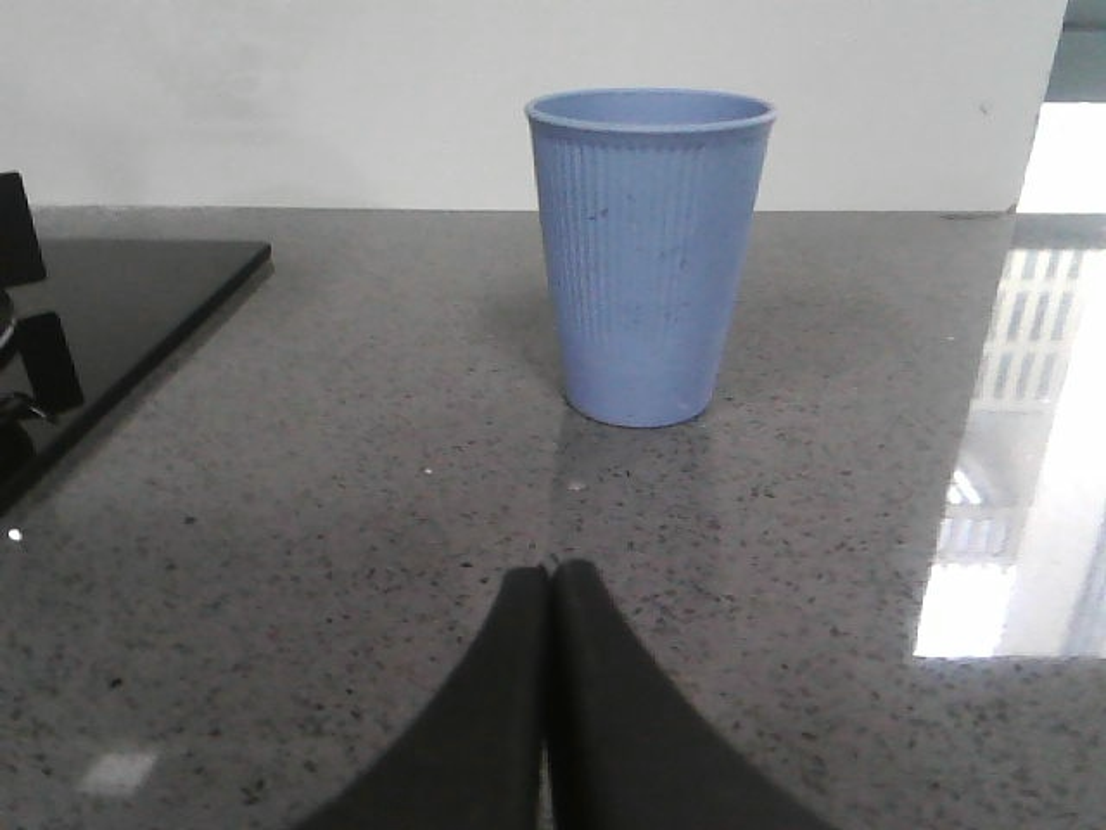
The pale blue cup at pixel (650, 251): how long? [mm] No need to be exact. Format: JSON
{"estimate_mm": 125}

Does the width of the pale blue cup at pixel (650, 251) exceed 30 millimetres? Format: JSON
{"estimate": true}

